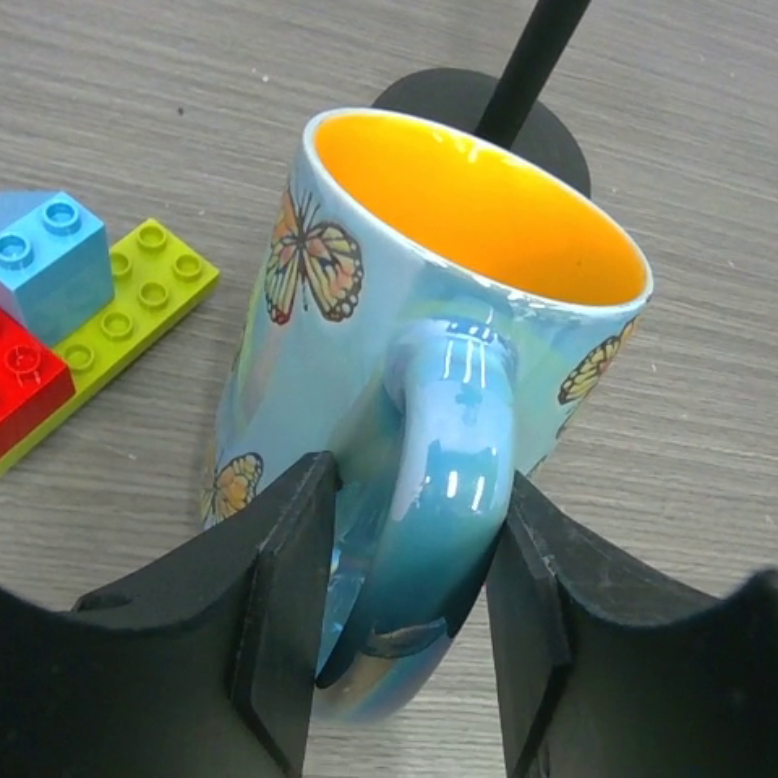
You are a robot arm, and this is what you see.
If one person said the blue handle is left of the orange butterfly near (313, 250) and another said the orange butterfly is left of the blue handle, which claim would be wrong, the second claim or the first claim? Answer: The first claim
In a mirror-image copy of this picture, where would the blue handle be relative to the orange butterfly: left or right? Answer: Left
